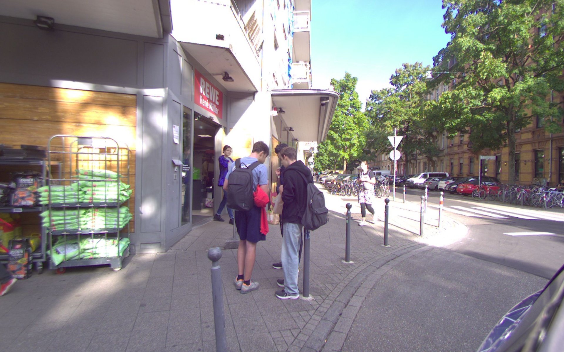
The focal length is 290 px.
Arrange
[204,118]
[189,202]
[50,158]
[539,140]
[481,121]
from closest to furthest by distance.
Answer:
[50,158] → [189,202] → [204,118] → [481,121] → [539,140]

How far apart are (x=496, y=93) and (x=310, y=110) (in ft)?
45.7

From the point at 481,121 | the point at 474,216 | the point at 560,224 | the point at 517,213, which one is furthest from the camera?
the point at 481,121

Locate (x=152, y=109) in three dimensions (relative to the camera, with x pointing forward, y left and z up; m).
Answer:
(4.72, 2.04, 0.99)

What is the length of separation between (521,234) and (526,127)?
25.3 m

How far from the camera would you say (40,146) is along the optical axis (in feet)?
12.7

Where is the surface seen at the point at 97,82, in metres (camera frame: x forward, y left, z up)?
(4.45, 2.77, 1.32)

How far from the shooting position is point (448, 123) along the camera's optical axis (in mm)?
22091

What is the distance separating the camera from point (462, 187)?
22743mm

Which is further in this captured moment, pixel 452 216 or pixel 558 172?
pixel 558 172

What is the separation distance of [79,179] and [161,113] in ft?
5.03

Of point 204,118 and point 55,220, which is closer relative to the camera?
point 55,220

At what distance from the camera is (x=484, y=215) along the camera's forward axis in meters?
10.8

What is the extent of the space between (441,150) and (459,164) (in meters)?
2.82

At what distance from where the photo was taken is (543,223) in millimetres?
9206

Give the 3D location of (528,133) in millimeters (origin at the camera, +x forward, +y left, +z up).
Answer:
(25741, -22082, 3366)

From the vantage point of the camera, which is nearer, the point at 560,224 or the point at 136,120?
the point at 136,120

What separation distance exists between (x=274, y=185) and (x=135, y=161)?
2542 mm

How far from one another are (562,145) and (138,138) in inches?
1171

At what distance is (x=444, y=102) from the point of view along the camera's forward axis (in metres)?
21.4

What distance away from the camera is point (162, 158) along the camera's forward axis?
4.76m

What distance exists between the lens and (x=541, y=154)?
24663 mm

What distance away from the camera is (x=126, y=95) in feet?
15.1
